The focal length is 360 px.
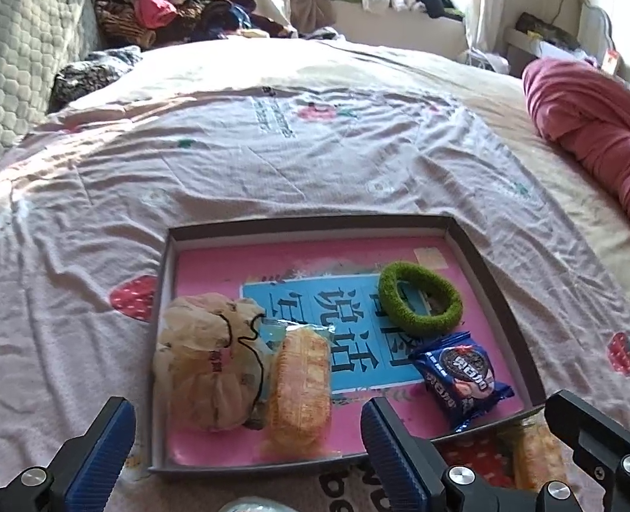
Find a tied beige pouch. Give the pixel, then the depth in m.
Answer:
(207, 362), 0.230 m

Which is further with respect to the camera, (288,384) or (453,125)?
(453,125)

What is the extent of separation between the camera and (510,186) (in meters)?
0.524

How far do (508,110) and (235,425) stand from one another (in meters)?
1.075

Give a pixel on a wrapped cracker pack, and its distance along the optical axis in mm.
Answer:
(302, 385), 231 mm

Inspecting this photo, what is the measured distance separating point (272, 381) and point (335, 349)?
7.0cm

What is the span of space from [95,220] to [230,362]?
0.273 meters

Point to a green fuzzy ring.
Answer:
[419,298]

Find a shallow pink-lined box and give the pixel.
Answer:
[193, 262]

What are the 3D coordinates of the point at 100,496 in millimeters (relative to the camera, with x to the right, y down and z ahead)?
(-54, 62, 67)

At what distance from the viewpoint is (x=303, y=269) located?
34.9cm

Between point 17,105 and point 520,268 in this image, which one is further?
point 17,105

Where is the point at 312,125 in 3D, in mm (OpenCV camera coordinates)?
(2, -221, 588)

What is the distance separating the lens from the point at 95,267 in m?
0.325

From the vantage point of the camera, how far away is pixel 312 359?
24.9 centimetres

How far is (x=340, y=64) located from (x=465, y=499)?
1154 millimetres

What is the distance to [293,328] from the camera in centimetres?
26.3

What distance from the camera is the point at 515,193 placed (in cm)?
51.3

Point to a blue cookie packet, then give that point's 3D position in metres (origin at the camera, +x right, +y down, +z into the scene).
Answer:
(460, 376), at (0.114, 0.086, 0.250)

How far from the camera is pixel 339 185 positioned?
1.471 feet

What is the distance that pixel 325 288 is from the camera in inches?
13.16

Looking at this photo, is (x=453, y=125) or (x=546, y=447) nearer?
(x=546, y=447)
